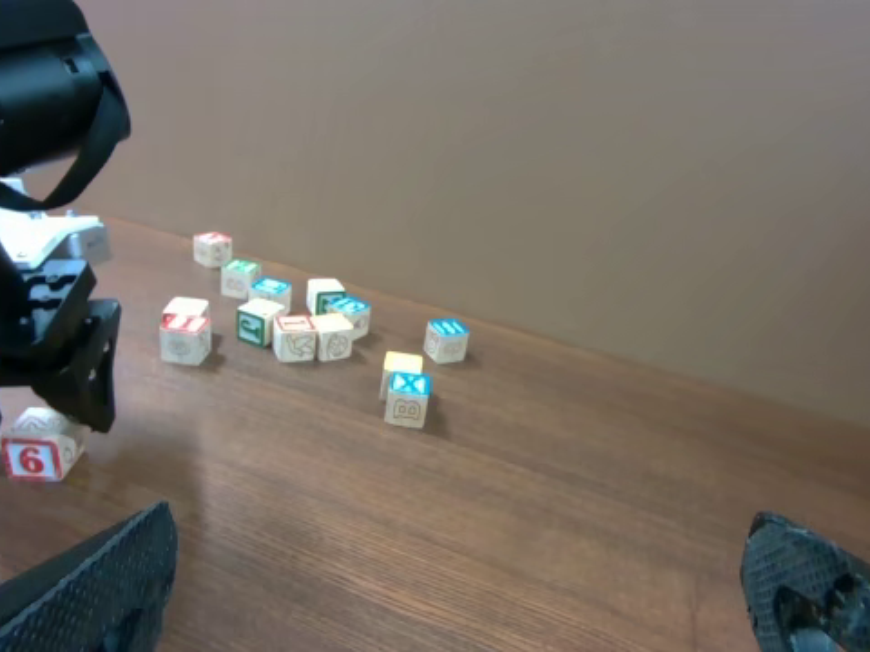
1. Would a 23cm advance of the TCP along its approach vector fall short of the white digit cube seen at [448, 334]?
Yes
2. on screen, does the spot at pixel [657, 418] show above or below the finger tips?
Above
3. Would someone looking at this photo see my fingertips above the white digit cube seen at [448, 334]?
No
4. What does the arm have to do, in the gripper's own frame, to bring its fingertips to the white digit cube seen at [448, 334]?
1.4cm left / 16.2cm down / 41.8cm forward
